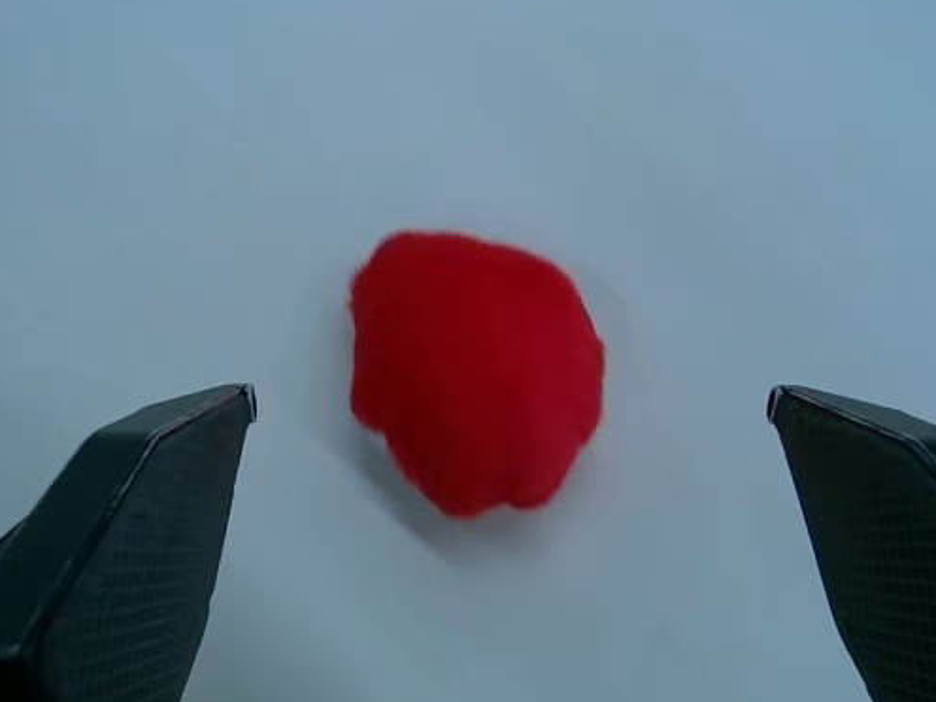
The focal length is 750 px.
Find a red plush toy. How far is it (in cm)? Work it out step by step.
Position in the image: (478, 348)
Edge pixels: (478, 240), (478, 512)
Apparent size = 512 - 240 = 272 px
Actual size ~ 6.1 cm
Depth = focal length * actual size / apparent size = 750 * 6.1 / 272 = 16.8 cm
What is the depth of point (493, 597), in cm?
16.1
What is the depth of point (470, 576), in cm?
16.3
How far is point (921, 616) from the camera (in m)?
0.070
